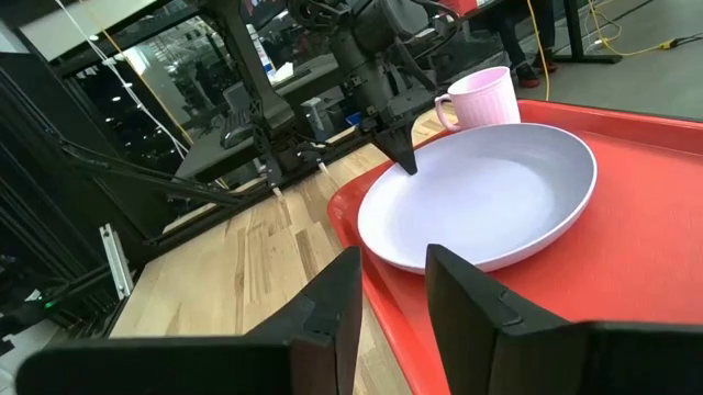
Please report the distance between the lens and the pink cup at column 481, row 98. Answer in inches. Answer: 18.9 in from the camera.
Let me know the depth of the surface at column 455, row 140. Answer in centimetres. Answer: That's 48.8 cm.
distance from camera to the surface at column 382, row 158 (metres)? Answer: Around 0.672 m.
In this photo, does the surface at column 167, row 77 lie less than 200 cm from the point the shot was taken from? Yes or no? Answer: no
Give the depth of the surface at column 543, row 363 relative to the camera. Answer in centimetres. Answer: Depth: 4.7 cm.
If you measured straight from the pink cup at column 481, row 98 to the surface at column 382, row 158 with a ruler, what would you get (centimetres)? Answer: Around 23.5 cm.
